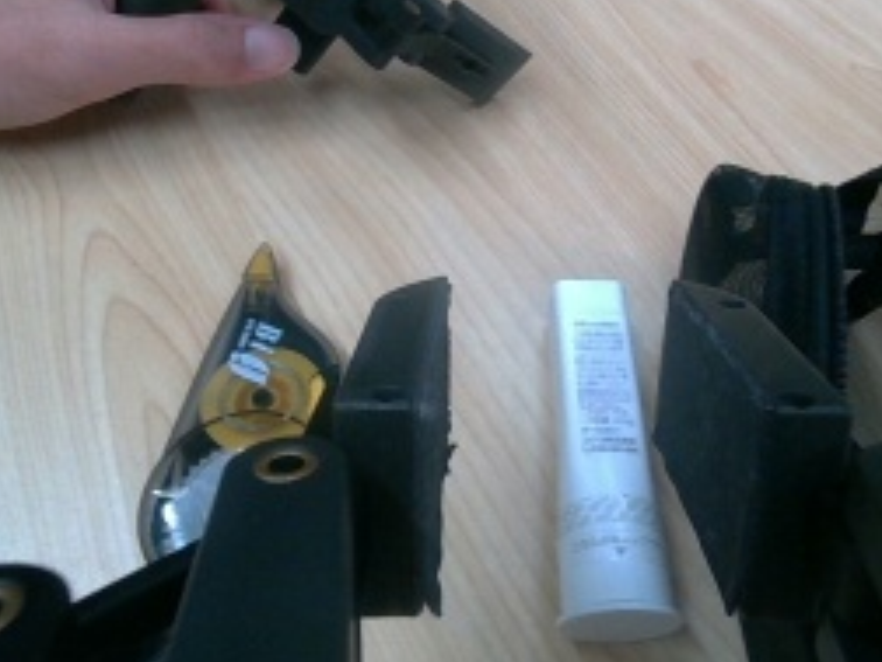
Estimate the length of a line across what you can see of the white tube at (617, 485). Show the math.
Physical span: about 8.9 cm
Opposite edges: (615, 281), (619, 638)
Apparent span = sqrt((619 - 615)^2 + (638 - 281)^2) = 357 px
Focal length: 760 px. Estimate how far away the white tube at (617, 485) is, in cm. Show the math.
Distance = focal length * physical span / apparent span = 760 * 8.9 / 357 = 18.9 cm
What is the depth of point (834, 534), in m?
0.073
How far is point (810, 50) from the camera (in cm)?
30.0
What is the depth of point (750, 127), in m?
0.274
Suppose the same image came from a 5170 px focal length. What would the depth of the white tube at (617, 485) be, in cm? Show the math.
Distance = focal length * physical span / apparent span = 5170 * 8.9 / 357 = 128.9 cm
